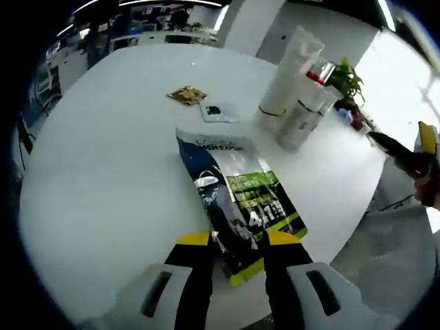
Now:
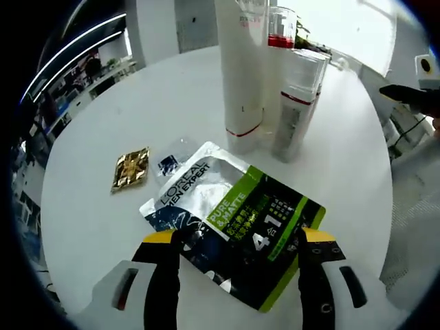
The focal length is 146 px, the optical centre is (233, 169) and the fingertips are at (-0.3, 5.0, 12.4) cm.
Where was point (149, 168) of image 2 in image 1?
[201, 104]
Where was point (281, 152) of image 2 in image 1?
[280, 137]
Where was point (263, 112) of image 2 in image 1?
[284, 111]
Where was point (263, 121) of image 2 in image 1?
[281, 116]
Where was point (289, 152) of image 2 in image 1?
[287, 138]
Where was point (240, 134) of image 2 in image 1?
[264, 113]
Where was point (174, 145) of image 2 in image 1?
[222, 104]
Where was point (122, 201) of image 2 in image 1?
[171, 107]
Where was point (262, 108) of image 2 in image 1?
[285, 108]
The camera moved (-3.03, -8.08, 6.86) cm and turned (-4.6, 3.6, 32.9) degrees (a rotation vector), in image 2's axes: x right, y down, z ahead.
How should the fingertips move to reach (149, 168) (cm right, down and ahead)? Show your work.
In image 1: (201, 104)
Lens distortion: too large to triangulate
Estimated depth ≈ 16.3 cm
Right of the camera ≈ -10.7 cm
Down from the camera ≈ -0.2 cm
From the fingertips = (right, down, depth) - fingertips = (-10.7, -0.2, 16.3) - (-0.3, 5.0, 12.4) = (-10.4, -5.2, 3.9) cm
Between the fingers? no
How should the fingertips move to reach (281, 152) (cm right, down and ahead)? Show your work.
In image 1: (280, 137)
Lens distortion: too large to triangulate
Estimated depth ≈ 15.3 cm
Right of the camera ≈ 5.2 cm
Down from the camera ≈ -1.8 cm
From the fingertips = (right, down, depth) - fingertips = (5.2, -1.8, 15.3) - (-0.3, 5.0, 12.4) = (5.5, -6.8, 2.9) cm
Between the fingers? no
